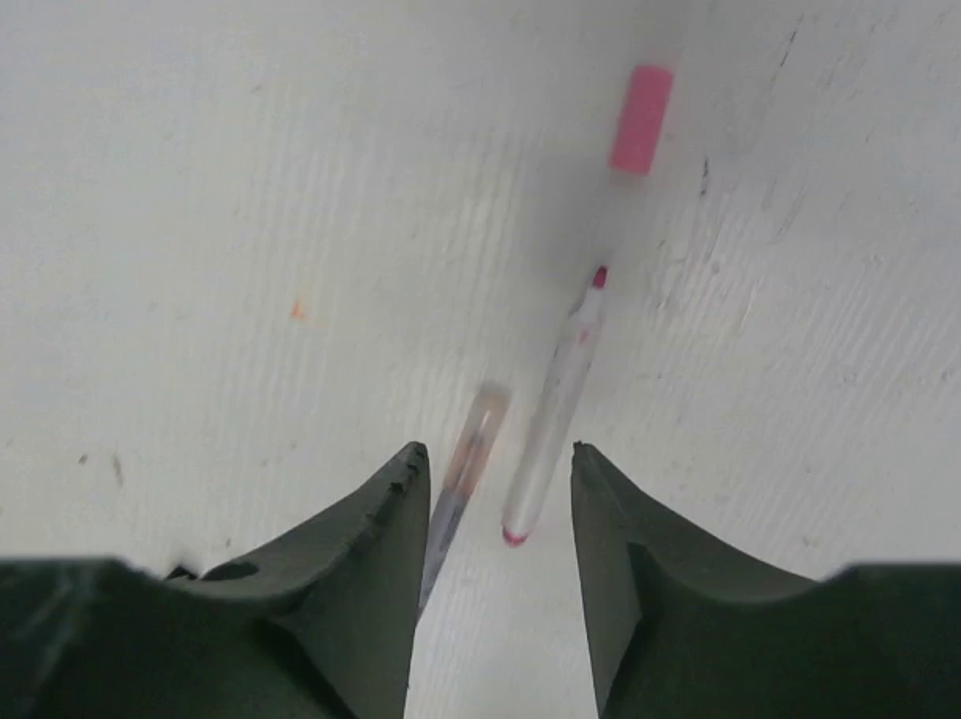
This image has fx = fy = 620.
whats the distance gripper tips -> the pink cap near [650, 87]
About 0.120 m.

